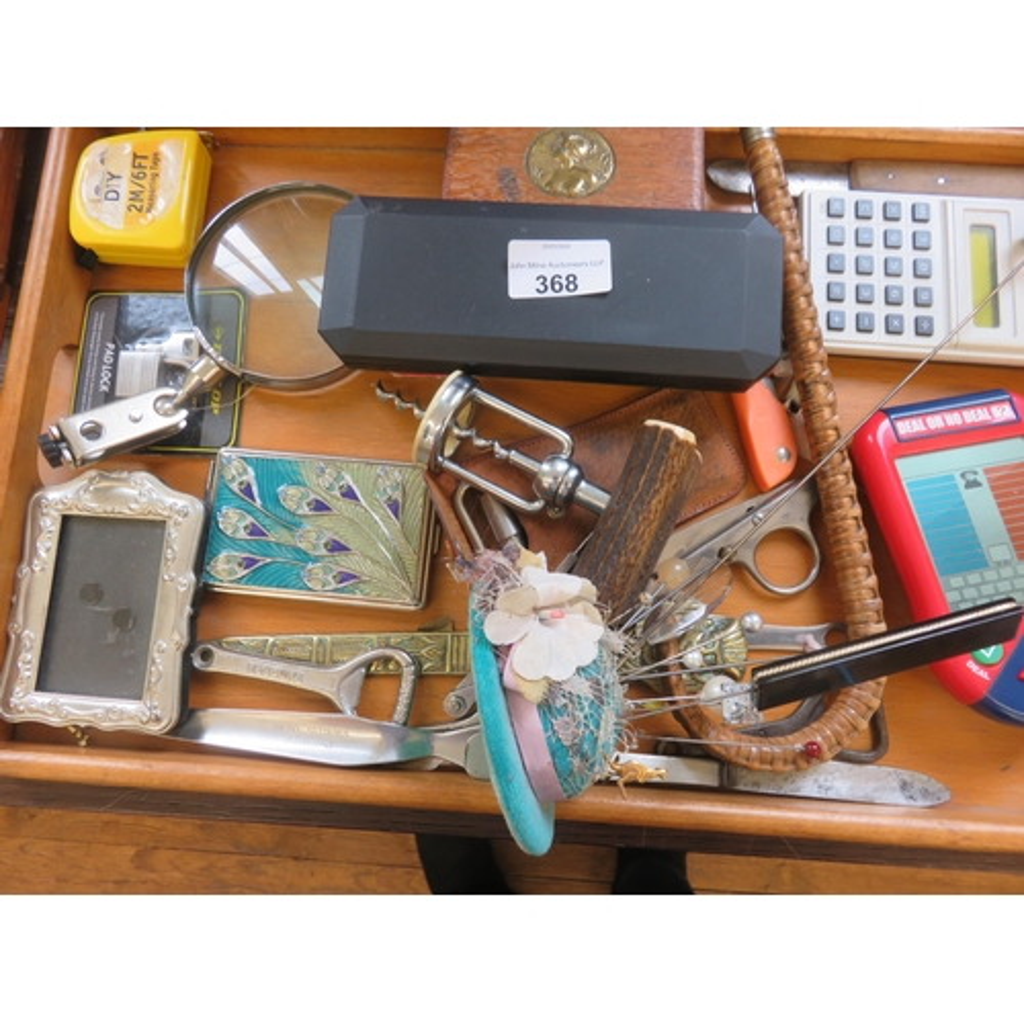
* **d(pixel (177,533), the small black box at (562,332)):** 18 cm
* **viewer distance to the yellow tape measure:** 53 cm
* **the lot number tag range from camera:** 48 cm
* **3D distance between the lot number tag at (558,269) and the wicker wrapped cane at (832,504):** 15 cm
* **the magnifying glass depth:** 54 cm
